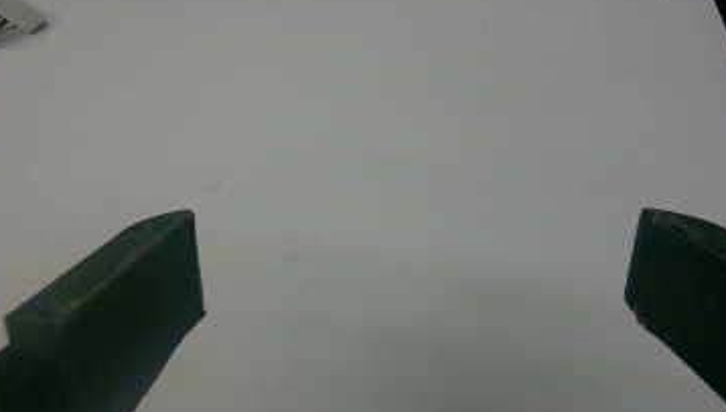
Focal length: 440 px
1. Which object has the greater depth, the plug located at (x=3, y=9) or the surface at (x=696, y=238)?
the plug located at (x=3, y=9)
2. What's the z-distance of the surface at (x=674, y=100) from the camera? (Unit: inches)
8.4 inches
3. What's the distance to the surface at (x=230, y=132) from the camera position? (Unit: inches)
9.1 inches
